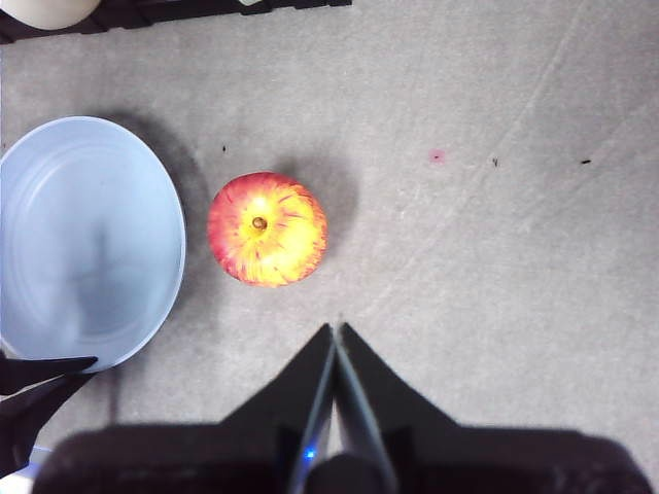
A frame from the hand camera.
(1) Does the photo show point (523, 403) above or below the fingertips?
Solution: below
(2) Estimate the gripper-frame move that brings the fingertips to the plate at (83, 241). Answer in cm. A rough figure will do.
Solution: 21 to the left, 7 down and 26 forward
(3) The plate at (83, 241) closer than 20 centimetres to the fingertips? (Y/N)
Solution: N
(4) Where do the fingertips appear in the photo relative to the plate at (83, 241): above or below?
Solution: below
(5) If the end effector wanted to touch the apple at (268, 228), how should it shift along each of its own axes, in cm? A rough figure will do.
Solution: 4 to the left, 2 down and 15 forward
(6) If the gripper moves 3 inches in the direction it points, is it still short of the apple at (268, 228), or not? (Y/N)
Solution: Y
